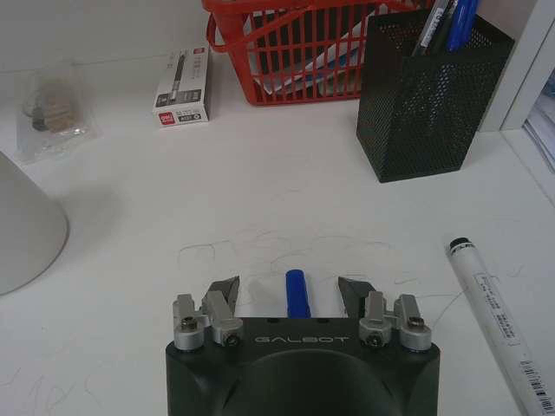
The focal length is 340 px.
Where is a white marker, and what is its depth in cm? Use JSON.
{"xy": [492, 314], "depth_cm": 19.8}
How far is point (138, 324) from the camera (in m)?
0.229
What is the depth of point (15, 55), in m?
0.498
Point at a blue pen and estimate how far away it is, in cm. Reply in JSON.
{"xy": [455, 35], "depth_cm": 24.4}
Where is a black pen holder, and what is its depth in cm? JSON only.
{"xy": [422, 103], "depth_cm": 23.4}
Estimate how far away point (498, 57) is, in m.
0.215
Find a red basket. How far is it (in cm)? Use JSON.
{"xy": [296, 51], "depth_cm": 32.7}
